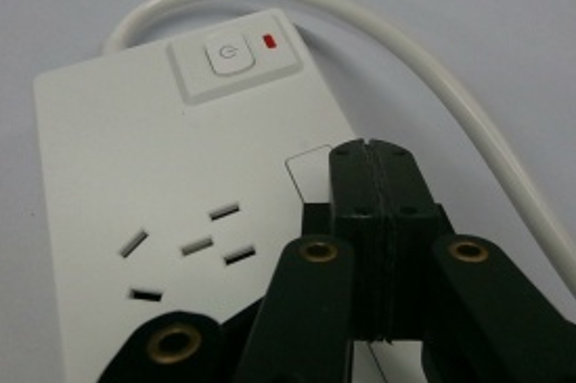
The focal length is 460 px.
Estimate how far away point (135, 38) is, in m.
0.181
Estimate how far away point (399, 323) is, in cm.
7.8
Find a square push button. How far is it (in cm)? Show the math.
Location: (231, 59)
Edges: (209, 59), (247, 46)
Size in pixels = √((247 - 209)² + (59 - 46)²) = 40 px
Real size ≈ 1.3 cm
Depth = focal length · real size / size in pixels = 460 · 1.3 / 40 = 14.9 cm
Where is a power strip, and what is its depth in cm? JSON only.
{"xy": [193, 124], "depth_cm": 13.1}
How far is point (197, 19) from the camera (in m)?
0.192
